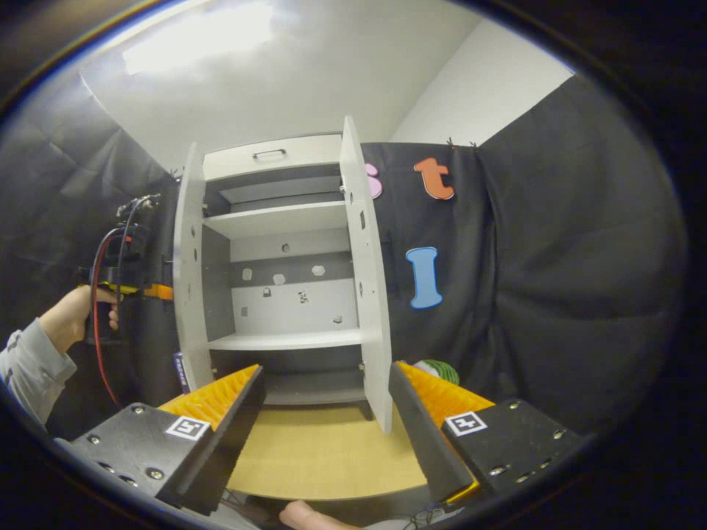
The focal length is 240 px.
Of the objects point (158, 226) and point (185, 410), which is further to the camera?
point (158, 226)

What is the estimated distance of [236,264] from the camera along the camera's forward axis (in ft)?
2.809

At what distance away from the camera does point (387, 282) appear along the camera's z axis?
41.63 inches

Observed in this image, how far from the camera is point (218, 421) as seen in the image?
71mm

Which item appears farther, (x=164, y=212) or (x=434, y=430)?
(x=164, y=212)

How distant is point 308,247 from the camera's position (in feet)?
3.143

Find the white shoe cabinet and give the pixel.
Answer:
[283, 221]

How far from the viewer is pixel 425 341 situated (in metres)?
1.052

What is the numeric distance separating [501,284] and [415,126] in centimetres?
172.4

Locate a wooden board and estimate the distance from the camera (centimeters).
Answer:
(323, 449), 48.9 centimeters

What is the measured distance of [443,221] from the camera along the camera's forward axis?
3.622ft

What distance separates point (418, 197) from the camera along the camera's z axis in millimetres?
1111

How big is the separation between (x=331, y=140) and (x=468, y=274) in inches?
35.72

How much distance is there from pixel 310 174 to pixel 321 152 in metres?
0.100

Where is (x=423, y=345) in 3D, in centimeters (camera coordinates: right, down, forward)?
(34.7, 43.6, 105.1)

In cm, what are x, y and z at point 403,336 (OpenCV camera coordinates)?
(24.1, 37.9, 104.8)

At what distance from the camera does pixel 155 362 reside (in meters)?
0.692

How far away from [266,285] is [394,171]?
0.889 meters

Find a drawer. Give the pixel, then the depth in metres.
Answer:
(270, 156), 0.666 metres
